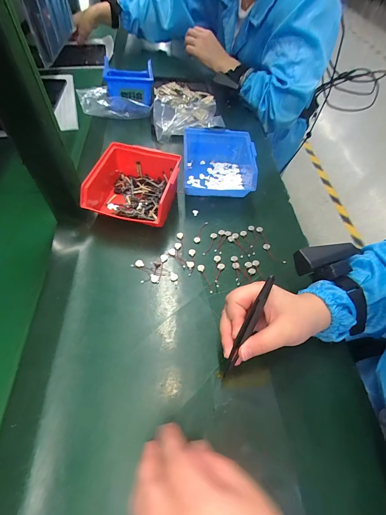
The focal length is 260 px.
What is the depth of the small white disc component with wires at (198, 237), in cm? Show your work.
Edge pixels: (205, 221), (196, 244)
True size: about 3.9 cm
Size in pixels = sqrt((205 - 196)^2 + (244 - 221)^2) = 25 px
Depth = focal length * true size / size in pixels = 260 * 3.9 / 25 = 40.6 cm
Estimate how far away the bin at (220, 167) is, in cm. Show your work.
Edge pixels: (183, 163), (257, 164)
True size: about 13.3 cm
Size in pixels = sqrt((257 - 183)^2 + (164 - 163)^2) = 74 px
Depth = focal length * true size / size in pixels = 260 * 13.3 / 74 = 46.7 cm
